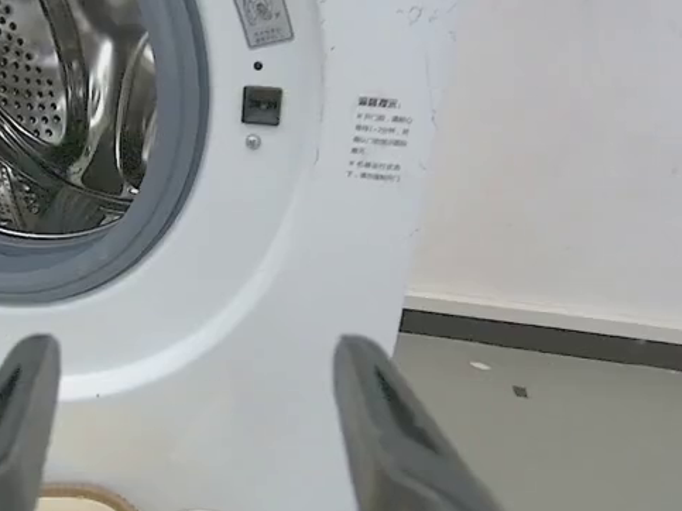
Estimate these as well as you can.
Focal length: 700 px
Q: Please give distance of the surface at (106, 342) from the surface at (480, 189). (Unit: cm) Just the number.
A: 60.0
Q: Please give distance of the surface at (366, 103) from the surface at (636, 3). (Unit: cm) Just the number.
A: 58.4
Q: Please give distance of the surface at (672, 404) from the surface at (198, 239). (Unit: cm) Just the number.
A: 79.1
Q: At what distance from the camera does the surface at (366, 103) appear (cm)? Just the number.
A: 39.0
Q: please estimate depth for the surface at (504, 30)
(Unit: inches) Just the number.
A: 34.3
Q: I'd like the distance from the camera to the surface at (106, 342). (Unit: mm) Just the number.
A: 499
